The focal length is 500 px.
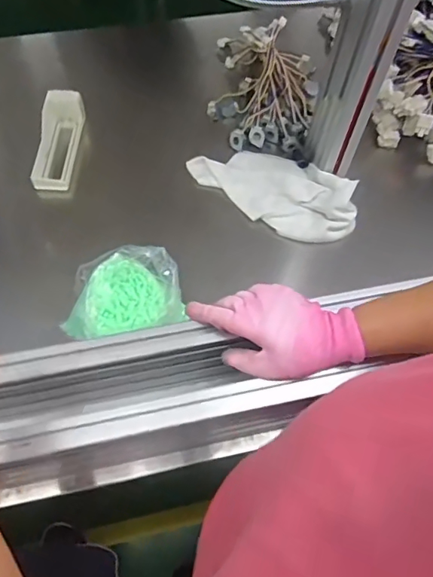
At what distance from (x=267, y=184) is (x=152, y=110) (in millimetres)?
415

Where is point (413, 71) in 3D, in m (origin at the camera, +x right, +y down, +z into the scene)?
(0.300, -0.331, 0.768)

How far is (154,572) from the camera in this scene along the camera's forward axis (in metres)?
1.258

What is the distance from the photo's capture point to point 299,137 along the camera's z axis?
822mm

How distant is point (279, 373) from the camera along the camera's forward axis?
482 millimetres

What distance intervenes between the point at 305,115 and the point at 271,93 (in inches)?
2.62

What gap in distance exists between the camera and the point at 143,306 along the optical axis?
23.11 inches

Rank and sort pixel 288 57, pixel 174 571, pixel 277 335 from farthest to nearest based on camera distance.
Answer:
pixel 174 571 > pixel 288 57 > pixel 277 335

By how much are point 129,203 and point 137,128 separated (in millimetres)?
254

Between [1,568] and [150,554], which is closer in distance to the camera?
[1,568]

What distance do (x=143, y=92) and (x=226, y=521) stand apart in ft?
2.856

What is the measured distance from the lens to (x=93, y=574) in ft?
3.779

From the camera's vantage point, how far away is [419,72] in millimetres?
760

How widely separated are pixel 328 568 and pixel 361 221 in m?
0.702

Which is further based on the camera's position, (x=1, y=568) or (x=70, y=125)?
(x=70, y=125)

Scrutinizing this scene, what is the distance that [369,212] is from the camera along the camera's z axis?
34.58 inches

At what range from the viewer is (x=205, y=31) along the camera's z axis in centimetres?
99.2

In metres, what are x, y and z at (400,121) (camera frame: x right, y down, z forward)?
(0.296, -0.269, 0.810)

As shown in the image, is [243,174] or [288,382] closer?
[288,382]

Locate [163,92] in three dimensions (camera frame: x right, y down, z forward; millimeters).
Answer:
(-107, -398, 1017)

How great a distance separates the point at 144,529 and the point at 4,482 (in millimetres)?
761

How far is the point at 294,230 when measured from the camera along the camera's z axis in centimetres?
73.4

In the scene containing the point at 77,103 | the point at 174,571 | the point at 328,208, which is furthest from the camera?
the point at 174,571
